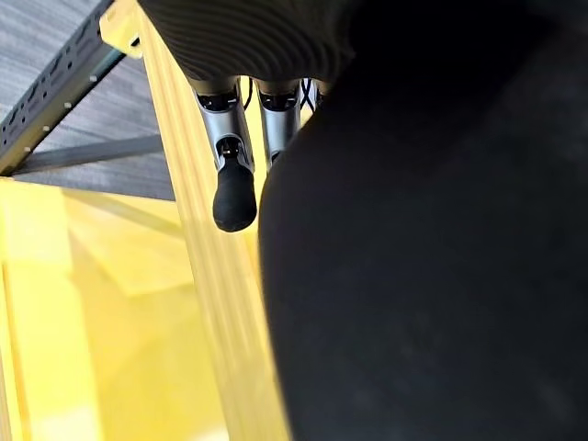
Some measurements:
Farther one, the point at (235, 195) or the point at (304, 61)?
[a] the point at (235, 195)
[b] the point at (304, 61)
[a]
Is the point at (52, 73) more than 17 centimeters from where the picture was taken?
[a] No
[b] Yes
[b]
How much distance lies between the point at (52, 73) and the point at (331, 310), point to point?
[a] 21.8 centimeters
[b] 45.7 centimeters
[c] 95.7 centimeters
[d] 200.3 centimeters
[b]
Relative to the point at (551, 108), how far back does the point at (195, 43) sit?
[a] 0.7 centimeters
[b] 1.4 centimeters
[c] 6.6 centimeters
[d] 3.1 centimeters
[d]
